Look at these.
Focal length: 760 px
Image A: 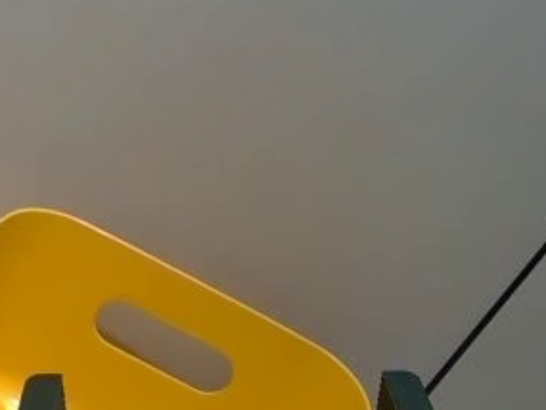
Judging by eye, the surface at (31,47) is 36.1 centimeters from the camera.
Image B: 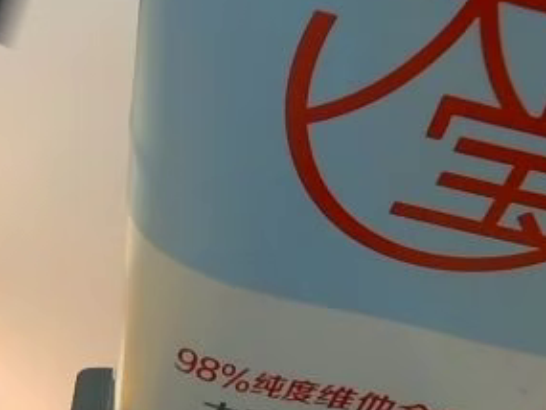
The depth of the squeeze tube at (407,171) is 7.6 centimeters.
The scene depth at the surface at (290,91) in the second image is 7.2 centimeters.
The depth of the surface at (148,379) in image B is 10.2 centimeters.
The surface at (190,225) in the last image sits 8.4 centimeters from the camera.
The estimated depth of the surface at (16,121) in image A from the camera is 37.6 centimeters.
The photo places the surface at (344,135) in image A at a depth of 36.8 centimeters.
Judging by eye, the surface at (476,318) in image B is 8.6 centimeters from the camera.
